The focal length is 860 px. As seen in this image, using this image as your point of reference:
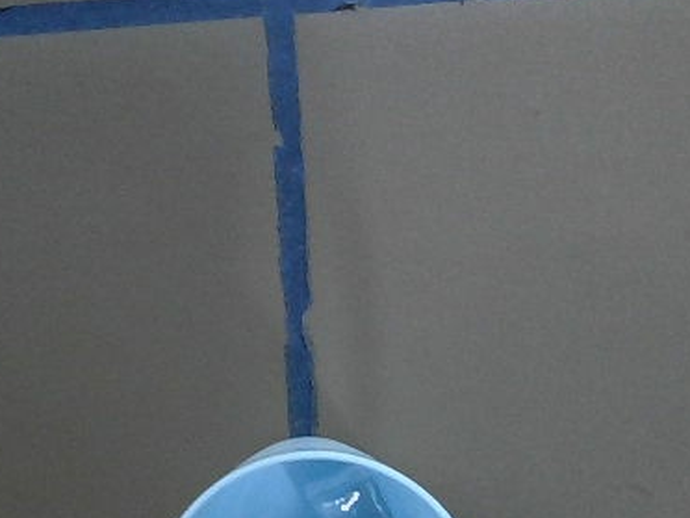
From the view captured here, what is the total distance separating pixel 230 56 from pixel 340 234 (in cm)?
6.7

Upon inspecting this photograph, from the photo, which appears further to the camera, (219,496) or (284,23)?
(284,23)

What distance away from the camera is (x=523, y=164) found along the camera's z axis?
281 millimetres

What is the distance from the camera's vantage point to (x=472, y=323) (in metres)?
0.279

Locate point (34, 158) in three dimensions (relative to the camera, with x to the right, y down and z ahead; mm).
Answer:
(-101, -33, 273)

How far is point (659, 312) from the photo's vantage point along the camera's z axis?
11.11 inches

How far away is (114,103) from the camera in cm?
27.5

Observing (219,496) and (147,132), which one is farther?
(147,132)

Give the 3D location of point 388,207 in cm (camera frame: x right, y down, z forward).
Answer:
(1.4, -1.7, 27.9)

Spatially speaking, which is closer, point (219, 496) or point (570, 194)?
point (219, 496)

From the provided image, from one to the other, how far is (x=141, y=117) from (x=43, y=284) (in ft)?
0.207

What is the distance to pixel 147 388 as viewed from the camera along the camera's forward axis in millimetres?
273

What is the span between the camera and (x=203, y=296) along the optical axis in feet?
0.901

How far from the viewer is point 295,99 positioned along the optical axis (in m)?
0.278

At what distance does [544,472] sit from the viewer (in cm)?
27.8

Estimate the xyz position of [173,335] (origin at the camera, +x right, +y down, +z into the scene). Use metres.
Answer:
(-0.056, 0.025, 0.274)

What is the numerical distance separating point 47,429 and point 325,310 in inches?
3.88

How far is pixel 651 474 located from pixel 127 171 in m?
0.194

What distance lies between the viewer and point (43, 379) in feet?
0.889

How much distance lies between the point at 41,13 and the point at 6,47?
0.052 feet

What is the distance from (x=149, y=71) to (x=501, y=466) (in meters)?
0.171
